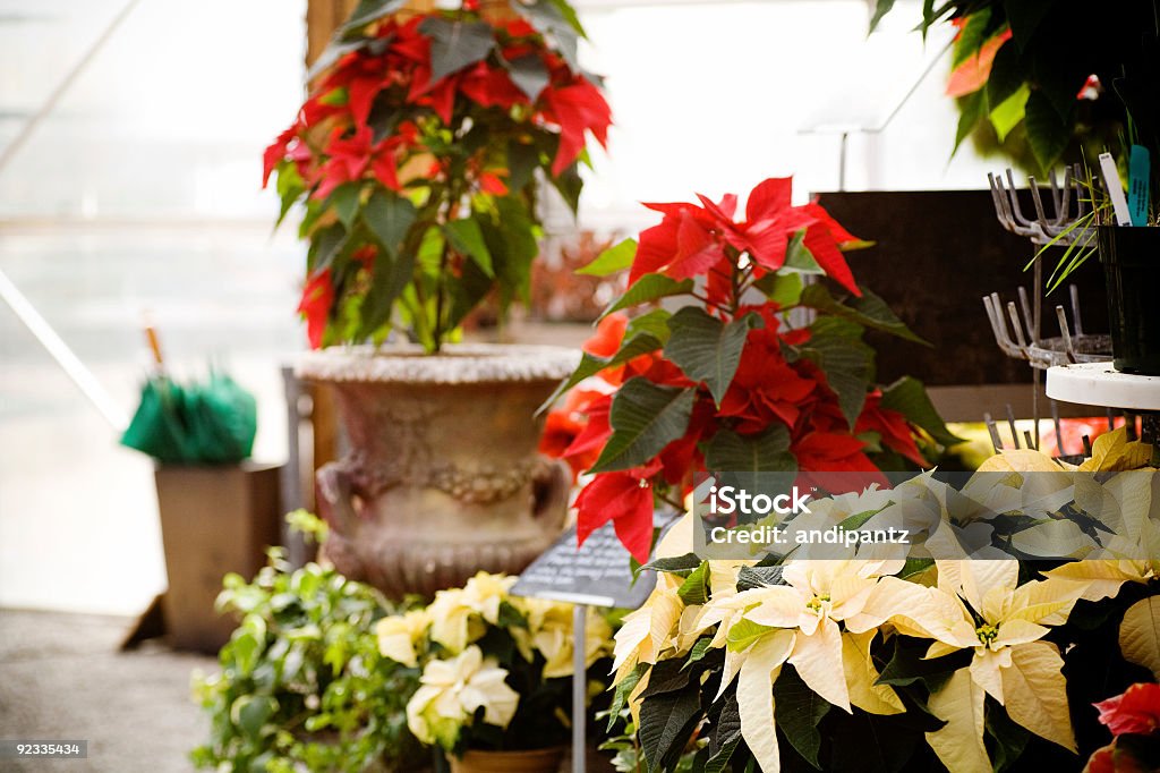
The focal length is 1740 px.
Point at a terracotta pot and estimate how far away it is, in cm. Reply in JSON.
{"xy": [440, 464], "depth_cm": 321.2}
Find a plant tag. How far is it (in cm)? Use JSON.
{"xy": [1139, 185], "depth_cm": 199.6}
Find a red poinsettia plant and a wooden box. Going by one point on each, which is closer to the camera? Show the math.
Red poinsettia plant: at (733, 363), depth ≈ 223.2 cm
Wooden box: at (211, 541), depth ≈ 452.7 cm
Comparison: 223.2 < 452.7
Closer: red poinsettia plant
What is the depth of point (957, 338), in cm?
266.7
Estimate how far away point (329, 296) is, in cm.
330.4
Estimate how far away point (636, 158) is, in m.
4.604
